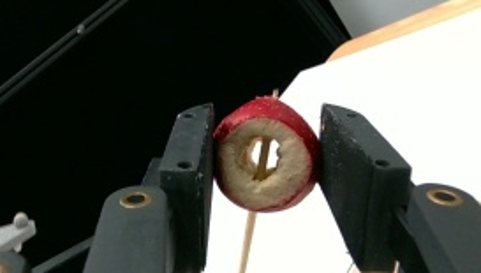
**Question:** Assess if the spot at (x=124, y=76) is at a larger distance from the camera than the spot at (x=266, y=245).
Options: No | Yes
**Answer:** Yes

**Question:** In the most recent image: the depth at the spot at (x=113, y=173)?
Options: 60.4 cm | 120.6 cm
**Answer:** 120.6 cm

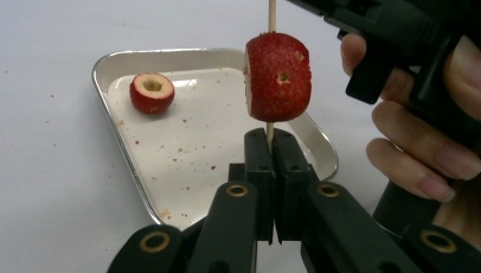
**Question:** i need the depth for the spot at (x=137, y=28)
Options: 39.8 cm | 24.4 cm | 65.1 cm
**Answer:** 24.4 cm

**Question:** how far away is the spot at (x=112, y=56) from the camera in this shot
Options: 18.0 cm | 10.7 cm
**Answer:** 18.0 cm

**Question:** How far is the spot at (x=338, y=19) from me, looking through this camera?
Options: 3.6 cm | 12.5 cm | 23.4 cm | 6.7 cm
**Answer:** 12.5 cm

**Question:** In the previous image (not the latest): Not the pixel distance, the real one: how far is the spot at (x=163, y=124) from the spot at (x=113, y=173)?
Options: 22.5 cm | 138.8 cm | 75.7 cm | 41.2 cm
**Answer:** 22.5 cm

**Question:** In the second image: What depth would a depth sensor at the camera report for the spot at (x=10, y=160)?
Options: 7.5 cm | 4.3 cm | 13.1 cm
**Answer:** 13.1 cm

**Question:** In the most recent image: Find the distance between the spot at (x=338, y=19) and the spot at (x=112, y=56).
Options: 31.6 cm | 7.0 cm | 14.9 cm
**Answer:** 14.9 cm

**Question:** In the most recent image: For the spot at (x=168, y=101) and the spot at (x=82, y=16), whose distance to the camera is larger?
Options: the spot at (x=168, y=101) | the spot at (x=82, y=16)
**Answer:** the spot at (x=82, y=16)

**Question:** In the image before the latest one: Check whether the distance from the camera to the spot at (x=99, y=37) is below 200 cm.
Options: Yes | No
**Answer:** Yes

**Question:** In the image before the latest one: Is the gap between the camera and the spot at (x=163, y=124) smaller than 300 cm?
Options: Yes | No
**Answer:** Yes

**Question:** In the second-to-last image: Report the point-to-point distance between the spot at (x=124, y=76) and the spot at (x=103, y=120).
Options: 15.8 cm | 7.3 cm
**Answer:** 15.8 cm

